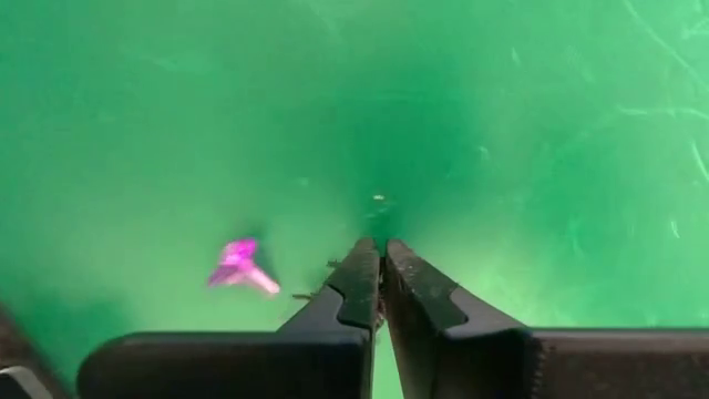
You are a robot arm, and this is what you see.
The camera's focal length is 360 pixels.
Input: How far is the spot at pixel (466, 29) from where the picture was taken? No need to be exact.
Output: 9 centimeters
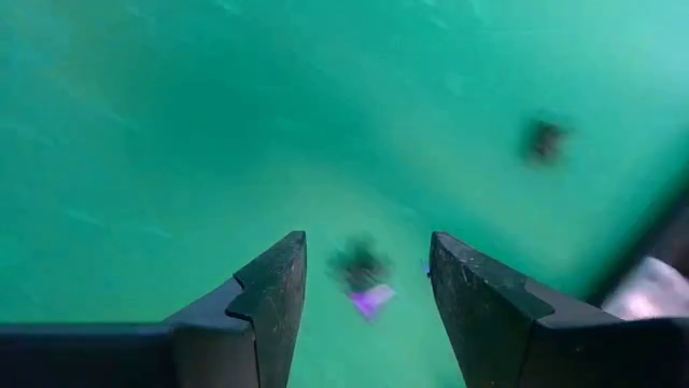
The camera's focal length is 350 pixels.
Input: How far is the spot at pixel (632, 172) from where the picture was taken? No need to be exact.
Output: 22 centimeters
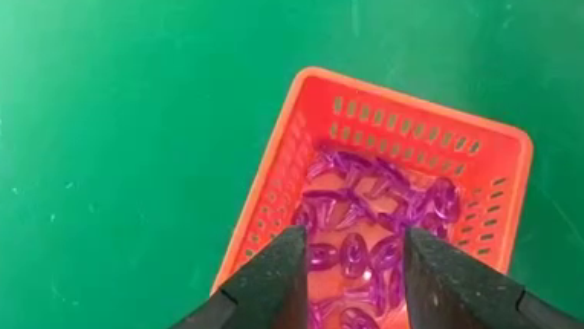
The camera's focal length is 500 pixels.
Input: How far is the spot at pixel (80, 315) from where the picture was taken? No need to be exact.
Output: 26 centimeters
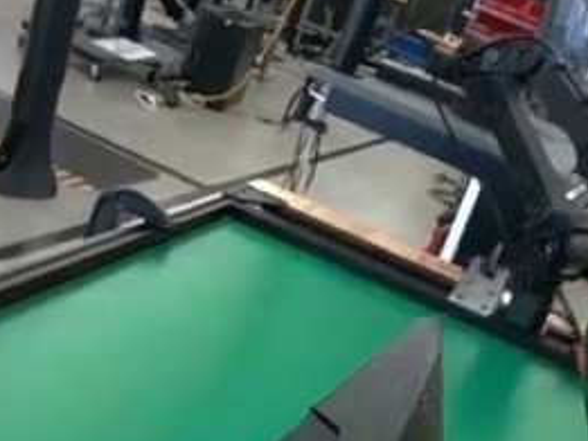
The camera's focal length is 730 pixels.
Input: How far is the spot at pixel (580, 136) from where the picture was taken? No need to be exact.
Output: 73 centimeters
